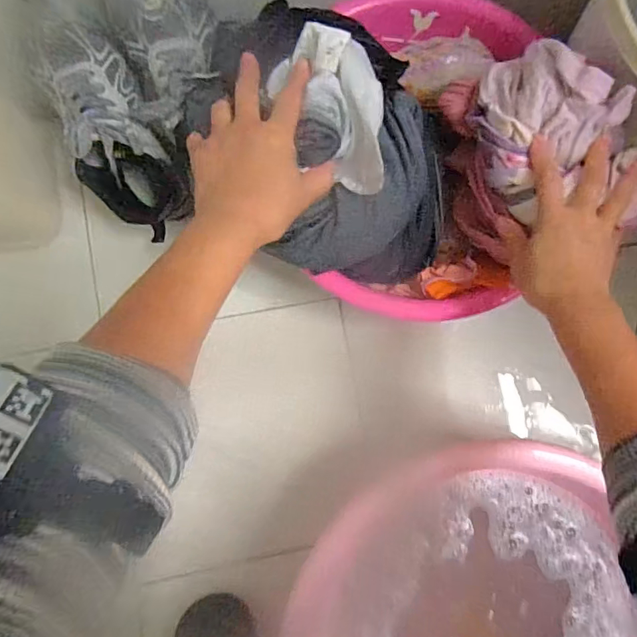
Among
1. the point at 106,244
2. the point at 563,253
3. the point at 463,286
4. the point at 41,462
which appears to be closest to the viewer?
the point at 41,462

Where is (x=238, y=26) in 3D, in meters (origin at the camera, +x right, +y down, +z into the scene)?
(-0.075, -0.284, 0.478)

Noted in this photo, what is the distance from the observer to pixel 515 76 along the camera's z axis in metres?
0.445

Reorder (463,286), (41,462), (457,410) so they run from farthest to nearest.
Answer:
(457,410) → (463,286) → (41,462)

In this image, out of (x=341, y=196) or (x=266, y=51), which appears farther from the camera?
(x=266, y=51)

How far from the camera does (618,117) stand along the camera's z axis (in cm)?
40.1

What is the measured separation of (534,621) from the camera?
0.490 metres

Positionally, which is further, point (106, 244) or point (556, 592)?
point (106, 244)

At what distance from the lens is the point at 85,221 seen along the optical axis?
64.6 cm

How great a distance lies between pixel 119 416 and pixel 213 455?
15.51 inches

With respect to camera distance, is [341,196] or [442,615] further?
[442,615]

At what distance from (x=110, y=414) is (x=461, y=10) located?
0.544m

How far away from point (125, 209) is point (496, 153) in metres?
0.401

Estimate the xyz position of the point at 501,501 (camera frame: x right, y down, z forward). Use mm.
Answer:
(205, 205, 506)

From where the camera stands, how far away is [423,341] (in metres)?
0.590

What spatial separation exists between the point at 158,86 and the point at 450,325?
15.96 inches

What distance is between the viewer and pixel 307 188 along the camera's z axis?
0.385 m

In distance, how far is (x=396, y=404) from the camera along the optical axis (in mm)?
601

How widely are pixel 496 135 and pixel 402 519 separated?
40.2cm

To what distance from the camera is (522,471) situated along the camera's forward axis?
0.517 meters

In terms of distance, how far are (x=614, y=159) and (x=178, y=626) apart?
690 mm

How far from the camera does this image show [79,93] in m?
0.494

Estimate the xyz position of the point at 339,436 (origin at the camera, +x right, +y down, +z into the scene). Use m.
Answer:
(0.030, 0.155, 0.614)
